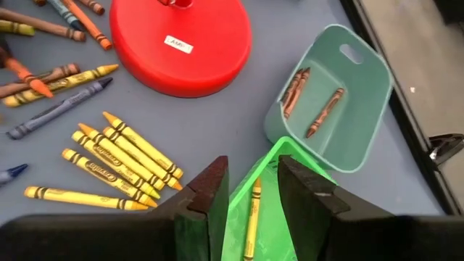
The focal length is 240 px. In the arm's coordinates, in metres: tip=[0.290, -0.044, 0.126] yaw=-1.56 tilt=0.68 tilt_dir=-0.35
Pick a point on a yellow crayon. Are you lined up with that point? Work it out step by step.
Yellow crayon: pixel (118, 124)
Going straight down, the gripper lands at: (205, 184)
Error right in the image ~ -0.083 m
Error up in the image ~ 0.051 m
Image right, in the arm's axes = (cos(yaw), sin(yaw)) = (cos(-1.56), sin(-1.56)) = (0.011, -1.000)
Image up, in the arm's axes = (-sin(yaw), cos(yaw)) = (1.000, 0.011)
Move = error right * image right + error up * image up = -0.083 * (0.011, -1.000) + 0.051 * (1.000, 0.011) = (0.050, 0.084) m
New position = tip + move = (0.290, -0.044) + (0.050, 0.084) = (0.340, 0.040) m
Length of the move = sqrt(0.050**2 + 0.084**2) = 0.098 m
Lined up (within 0.02 m)? 0.098 >= 0.02, so no
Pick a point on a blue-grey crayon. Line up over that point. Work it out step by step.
Blue-grey crayon: pixel (51, 113)
Going straight down, the gripper lands at: (205, 184)
Error right in the image ~ -0.138 m
Error up in the image ~ 0.055 m
Image right, in the arm's axes = (cos(yaw), sin(yaw)) = (cos(-1.56), sin(-1.56)) = (0.011, -1.000)
Image up, in the arm's axes = (-sin(yaw), cos(yaw)) = (1.000, 0.011)
Move = error right * image right + error up * image up = -0.138 * (0.011, -1.000) + 0.055 * (1.000, 0.011) = (0.053, 0.139) m
New position = tip + move = (0.290, -0.044) + (0.053, 0.139) = (0.343, 0.095) m
Length of the move = sqrt(0.053**2 + 0.139**2) = 0.149 m
Lined up to begin with (within 0.02 m)? 0.149 >= 0.02, so no
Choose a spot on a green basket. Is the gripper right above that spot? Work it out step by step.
Green basket: pixel (274, 246)
Going straight down, the gripper lands at: (205, 184)
Error right in the image ~ 0.075 m
Error up in the image ~ -0.061 m
Image right, in the arm's axes = (cos(yaw), sin(yaw)) = (cos(-1.56), sin(-1.56)) = (0.011, -1.000)
Image up, in the arm's axes = (-sin(yaw), cos(yaw)) = (1.000, 0.011)
Move = error right * image right + error up * image up = 0.075 * (0.011, -1.000) + (-0.061) * (1.000, 0.011) = (-0.060, -0.076) m
New position = tip + move = (0.290, -0.044) + (-0.060, -0.076) = (0.230, -0.120) m
Length of the move = sqrt((-0.060)**2 + (-0.076)**2) = 0.097 m
Lined up (within 0.02 m)? 0.097 >= 0.02, so no
